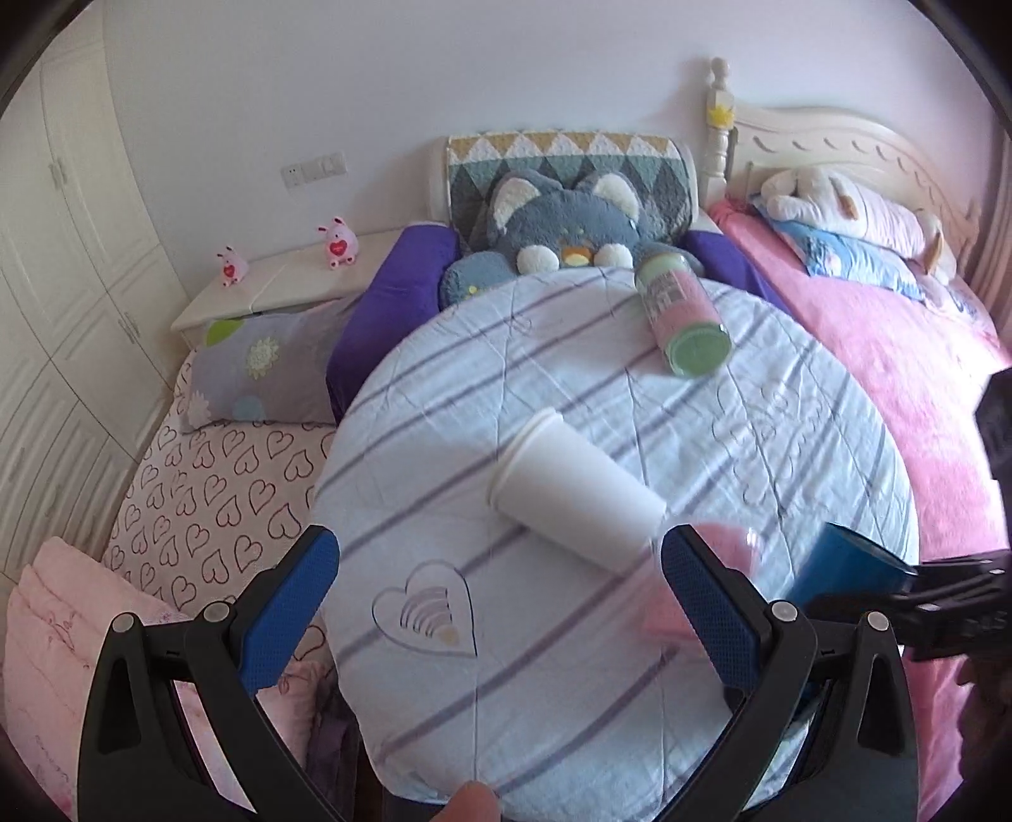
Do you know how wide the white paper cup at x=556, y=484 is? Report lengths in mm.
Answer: 60
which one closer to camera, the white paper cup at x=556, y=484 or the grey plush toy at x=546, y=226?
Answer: white paper cup
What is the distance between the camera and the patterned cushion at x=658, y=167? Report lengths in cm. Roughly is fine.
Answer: 85
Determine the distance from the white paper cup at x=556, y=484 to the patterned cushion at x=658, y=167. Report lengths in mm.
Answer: 1049
